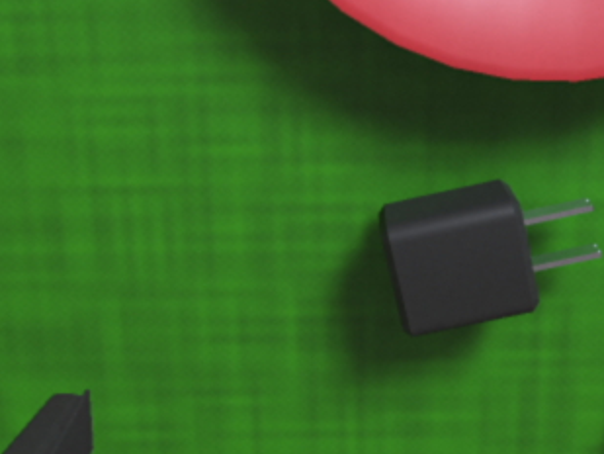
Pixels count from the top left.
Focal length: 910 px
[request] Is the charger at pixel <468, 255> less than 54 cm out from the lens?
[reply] yes
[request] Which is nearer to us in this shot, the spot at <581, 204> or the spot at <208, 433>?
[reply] the spot at <581, 204>
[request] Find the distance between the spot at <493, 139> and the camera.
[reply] 23.7 cm
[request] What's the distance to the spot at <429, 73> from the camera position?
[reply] 23.2 cm
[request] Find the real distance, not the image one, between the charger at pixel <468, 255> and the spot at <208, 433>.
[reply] 9.8 cm
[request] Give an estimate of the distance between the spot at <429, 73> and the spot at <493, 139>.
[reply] 2.5 cm
